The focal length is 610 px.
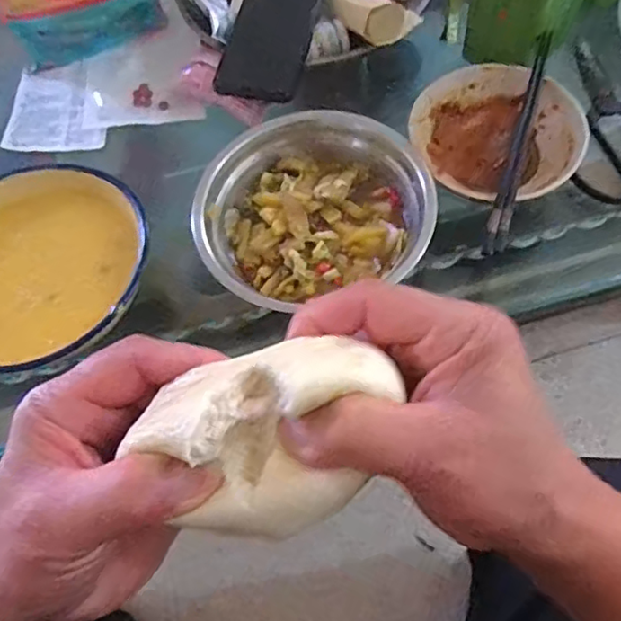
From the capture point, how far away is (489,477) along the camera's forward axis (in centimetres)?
20.7

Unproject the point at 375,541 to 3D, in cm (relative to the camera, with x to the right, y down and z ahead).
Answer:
(8.6, 30.7, 80.1)

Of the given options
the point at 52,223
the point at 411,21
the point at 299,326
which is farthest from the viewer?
the point at 411,21

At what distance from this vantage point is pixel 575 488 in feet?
0.714

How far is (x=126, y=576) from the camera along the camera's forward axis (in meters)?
0.257

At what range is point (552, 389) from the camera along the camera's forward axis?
878 millimetres

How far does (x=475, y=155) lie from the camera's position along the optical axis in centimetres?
50.6

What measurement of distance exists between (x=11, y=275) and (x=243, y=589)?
526 millimetres

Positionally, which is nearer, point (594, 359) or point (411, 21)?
point (411, 21)

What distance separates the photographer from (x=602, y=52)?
0.591 meters

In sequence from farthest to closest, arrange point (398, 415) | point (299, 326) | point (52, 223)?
point (52, 223) → point (299, 326) → point (398, 415)

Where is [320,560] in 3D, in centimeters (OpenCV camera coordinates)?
(1.3, 33.0, 79.7)

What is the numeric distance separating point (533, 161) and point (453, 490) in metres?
0.377

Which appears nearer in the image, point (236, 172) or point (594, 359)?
point (236, 172)

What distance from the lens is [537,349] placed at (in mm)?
884

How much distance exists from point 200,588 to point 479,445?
0.688m

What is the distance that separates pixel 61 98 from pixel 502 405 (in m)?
0.552

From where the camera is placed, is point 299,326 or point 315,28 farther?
point 315,28

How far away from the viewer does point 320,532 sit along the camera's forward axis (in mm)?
806

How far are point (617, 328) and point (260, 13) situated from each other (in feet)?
2.244

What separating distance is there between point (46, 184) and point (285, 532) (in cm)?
35.2

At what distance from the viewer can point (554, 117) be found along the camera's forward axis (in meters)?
0.499

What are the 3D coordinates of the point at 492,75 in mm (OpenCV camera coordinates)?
(156, -200, 516)
